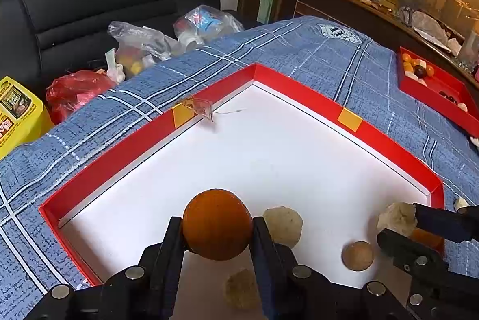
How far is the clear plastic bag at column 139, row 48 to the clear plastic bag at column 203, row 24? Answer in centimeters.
25.5

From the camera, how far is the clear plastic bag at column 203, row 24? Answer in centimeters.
80.6

